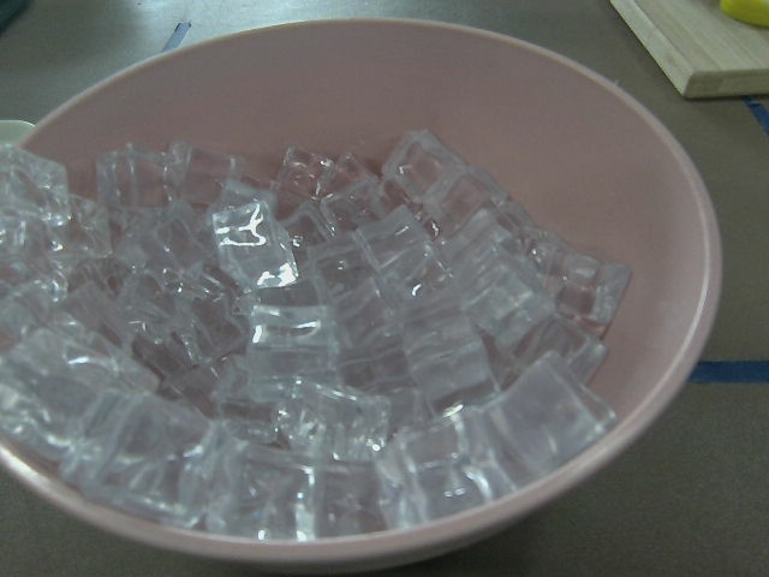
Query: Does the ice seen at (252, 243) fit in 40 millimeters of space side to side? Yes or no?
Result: yes
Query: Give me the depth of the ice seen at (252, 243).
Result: about 0.189 meters
